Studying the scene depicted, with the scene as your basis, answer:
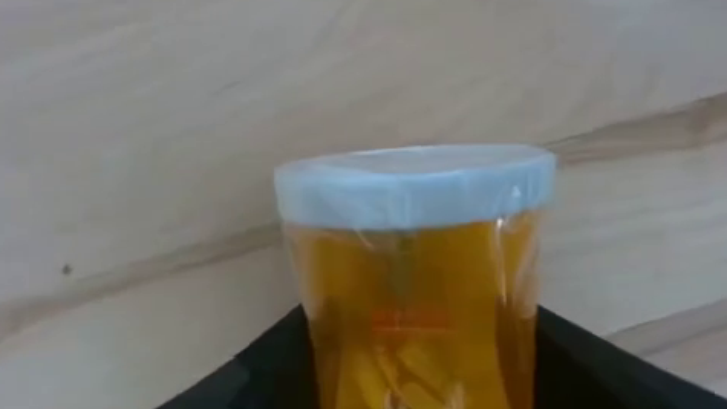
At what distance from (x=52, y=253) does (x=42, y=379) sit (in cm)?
2.9

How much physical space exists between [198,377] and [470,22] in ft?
0.318

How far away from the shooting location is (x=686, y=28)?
105 mm

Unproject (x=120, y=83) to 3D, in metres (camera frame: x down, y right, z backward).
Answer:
(-0.024, -0.049, -0.101)

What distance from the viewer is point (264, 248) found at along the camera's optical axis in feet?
0.351

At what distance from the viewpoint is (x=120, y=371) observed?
0.109 metres

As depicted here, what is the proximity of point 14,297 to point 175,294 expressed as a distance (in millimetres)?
34

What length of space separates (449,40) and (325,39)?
1.00 inches

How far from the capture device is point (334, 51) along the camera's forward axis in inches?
4.03

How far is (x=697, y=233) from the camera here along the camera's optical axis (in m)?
0.112

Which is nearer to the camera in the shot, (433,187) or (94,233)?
(433,187)

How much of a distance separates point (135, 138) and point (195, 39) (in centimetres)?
2.3

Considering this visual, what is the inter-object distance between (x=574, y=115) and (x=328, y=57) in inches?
2.12

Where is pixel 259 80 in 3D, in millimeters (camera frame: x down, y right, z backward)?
(-25, -21, -102)

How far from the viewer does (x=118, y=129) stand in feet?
0.336

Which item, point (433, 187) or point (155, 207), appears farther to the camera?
point (155, 207)

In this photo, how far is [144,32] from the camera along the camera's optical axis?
100 millimetres

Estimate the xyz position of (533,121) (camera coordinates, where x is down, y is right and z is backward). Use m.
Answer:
(-0.018, 0.036, -0.106)

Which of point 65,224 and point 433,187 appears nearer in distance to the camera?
point 433,187

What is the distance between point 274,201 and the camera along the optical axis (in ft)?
0.347

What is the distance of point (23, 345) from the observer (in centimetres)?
10.7
